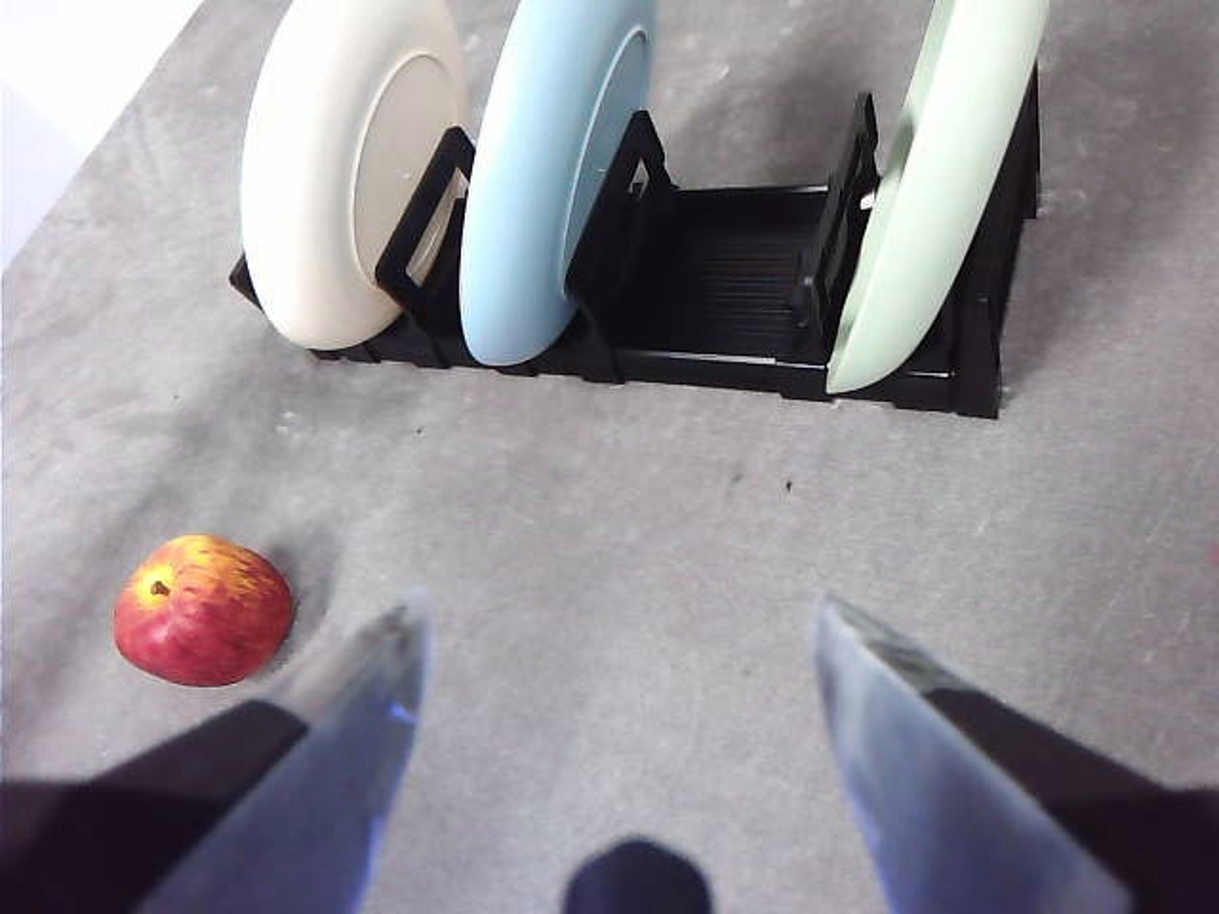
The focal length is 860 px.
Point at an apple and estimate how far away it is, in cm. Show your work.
Pixel: (202, 608)
Opposite edges: (175, 683), (232, 544)
Size in the image = sqrt((232 - 175)**2 + (683 - 544)**2) = 150 px
True size ~ 6.8 cm
Depth = focal length * true size / size in the image = 860 * 6.8 / 150 = 39.0 cm
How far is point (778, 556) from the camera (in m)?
0.36
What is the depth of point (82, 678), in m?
0.49
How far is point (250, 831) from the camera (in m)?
0.08
